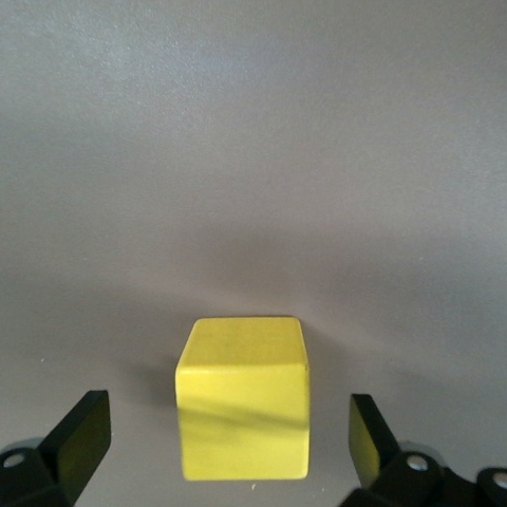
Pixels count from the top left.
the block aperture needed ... 4.9 cm
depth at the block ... 15.1 cm
